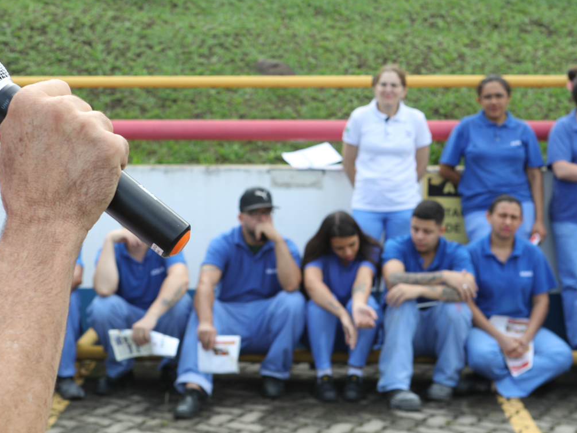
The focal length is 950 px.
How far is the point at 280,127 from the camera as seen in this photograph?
7152 millimetres

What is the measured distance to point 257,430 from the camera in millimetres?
5879

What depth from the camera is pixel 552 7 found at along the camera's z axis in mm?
13580

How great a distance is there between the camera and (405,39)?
40.0ft

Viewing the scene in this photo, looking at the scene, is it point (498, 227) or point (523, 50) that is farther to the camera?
point (523, 50)

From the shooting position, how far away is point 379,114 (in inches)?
288

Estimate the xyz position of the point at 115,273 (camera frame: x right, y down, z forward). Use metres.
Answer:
(-1.21, 0.40, 6.59)

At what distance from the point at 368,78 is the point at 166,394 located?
2962 millimetres

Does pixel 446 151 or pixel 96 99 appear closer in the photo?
pixel 446 151

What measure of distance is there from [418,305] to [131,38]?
21.0ft

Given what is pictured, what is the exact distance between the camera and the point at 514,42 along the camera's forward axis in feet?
40.4

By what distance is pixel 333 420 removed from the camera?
6129 millimetres

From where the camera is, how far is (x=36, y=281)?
108 centimetres

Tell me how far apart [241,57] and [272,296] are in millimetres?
5197

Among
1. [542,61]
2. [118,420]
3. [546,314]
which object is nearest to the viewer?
[118,420]

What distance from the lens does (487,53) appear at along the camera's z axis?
39.2 ft

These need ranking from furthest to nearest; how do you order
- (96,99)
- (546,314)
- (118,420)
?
(96,99)
(546,314)
(118,420)

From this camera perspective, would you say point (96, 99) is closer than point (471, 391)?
No

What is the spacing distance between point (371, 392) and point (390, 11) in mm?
7574

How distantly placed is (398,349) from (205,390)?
4.41ft

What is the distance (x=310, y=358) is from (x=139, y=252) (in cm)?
143

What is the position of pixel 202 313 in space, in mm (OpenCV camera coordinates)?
(-593, 664, 6502)

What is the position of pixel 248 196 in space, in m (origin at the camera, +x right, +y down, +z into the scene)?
(-0.28, -0.14, 6.71)
